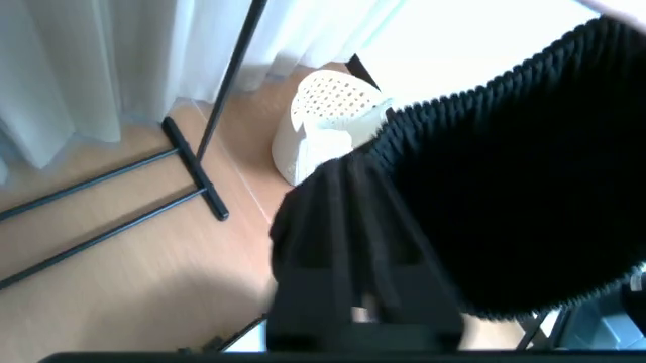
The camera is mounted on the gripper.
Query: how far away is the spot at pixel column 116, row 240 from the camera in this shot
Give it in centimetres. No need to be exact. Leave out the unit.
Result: 93
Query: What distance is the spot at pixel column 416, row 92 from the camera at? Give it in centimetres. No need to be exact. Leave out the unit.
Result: 146
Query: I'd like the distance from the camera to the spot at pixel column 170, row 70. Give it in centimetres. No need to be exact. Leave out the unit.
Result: 89
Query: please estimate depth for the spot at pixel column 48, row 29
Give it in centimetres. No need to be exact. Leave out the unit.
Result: 61
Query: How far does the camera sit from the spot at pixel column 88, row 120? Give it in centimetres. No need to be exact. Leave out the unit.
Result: 88
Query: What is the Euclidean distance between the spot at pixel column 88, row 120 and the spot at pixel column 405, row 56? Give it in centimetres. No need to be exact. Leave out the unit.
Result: 119
